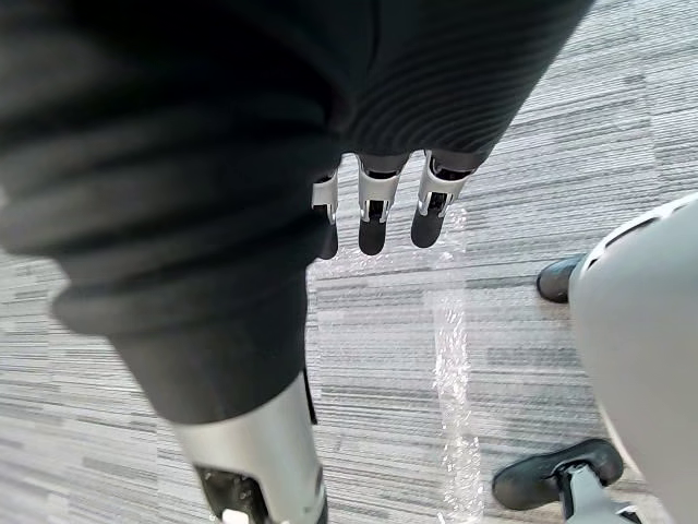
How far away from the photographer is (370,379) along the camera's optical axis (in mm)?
576

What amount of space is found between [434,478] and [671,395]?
0.492 m

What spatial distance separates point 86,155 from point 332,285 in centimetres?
56.1

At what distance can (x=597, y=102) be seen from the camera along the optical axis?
47.3 centimetres

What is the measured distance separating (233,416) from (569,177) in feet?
1.872

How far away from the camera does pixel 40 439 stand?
3.173 feet

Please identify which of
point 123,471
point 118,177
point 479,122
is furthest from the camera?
point 123,471

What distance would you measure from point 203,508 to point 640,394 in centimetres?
83.1

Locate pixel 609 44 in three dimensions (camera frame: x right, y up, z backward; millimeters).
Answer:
(383, 330, -468)

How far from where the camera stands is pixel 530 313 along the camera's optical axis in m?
0.491

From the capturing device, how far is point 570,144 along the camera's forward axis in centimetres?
48.2

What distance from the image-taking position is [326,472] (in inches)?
23.94

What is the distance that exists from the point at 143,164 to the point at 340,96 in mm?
36

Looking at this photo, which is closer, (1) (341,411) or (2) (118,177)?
(2) (118,177)

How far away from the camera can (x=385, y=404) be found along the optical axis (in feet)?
1.858

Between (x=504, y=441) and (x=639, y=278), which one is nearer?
(x=639, y=278)

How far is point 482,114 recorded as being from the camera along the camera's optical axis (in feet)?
0.289

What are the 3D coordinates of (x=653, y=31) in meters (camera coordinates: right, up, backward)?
(0.436, 0.340, -0.448)

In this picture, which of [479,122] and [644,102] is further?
[644,102]

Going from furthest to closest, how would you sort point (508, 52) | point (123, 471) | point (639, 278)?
point (123, 471) > point (639, 278) > point (508, 52)

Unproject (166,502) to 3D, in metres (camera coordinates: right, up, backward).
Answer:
(-0.396, -0.515, -0.752)

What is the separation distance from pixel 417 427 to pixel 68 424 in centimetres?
95.7

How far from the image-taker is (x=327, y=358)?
23.89 inches
